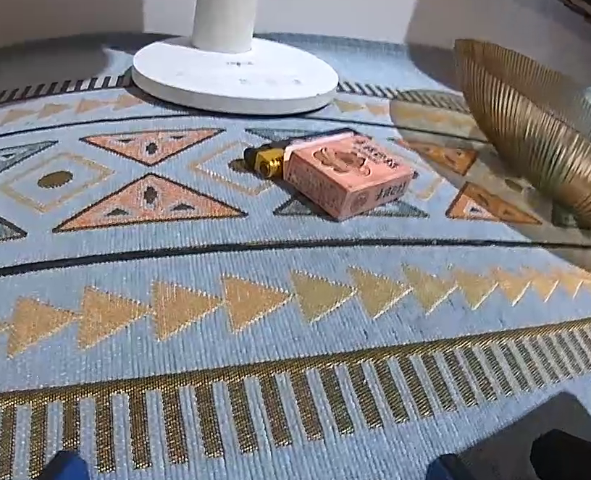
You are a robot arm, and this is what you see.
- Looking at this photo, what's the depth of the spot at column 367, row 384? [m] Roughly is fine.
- about 0.14 meters
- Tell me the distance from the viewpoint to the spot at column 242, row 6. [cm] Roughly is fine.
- about 32 centimeters
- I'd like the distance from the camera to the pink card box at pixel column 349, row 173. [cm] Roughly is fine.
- about 21 centimeters
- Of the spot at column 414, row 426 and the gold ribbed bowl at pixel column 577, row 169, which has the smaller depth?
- the spot at column 414, row 426
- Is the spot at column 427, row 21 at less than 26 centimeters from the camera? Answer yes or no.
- no
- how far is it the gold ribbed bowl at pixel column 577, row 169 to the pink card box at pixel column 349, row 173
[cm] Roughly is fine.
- about 15 centimeters
